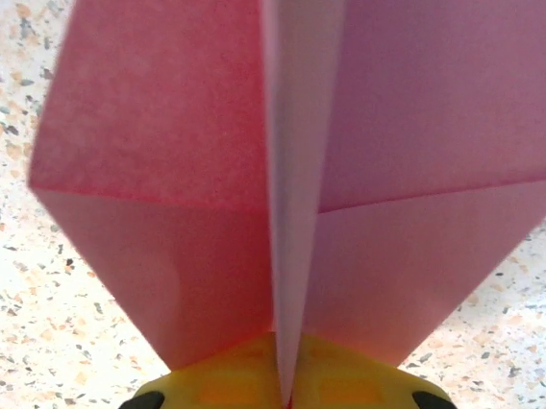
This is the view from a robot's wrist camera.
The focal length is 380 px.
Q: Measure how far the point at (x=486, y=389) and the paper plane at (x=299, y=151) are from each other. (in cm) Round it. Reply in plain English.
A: Around 8 cm, point to point.
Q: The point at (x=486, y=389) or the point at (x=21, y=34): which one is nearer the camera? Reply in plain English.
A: The point at (x=21, y=34).
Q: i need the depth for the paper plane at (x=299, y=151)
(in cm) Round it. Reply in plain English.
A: It's about 8 cm away.
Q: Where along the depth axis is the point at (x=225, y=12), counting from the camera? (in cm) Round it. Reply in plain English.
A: It's about 7 cm away.
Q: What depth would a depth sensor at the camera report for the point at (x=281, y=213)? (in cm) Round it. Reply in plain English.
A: Roughly 8 cm from the viewpoint.
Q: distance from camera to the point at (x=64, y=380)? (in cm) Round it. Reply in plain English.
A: The camera is 11 cm from the point at (x=64, y=380).
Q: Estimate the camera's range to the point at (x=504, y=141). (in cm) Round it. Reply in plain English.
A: Somewhere near 7 cm.
